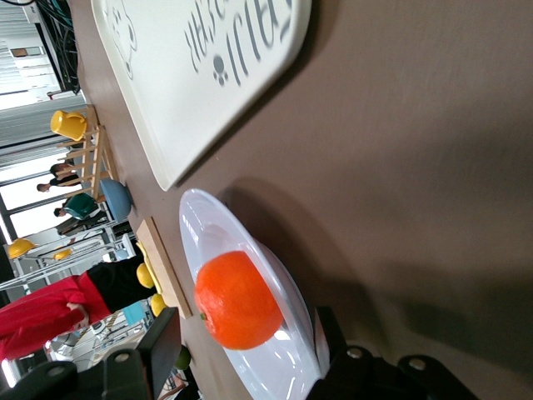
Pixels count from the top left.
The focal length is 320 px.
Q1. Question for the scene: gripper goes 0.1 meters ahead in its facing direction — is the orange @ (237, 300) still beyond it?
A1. No

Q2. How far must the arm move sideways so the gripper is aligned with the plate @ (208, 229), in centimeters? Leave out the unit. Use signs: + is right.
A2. -4.1

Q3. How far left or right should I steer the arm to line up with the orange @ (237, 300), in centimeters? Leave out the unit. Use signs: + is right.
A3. -1.0

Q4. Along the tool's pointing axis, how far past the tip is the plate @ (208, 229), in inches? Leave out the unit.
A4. 4.8

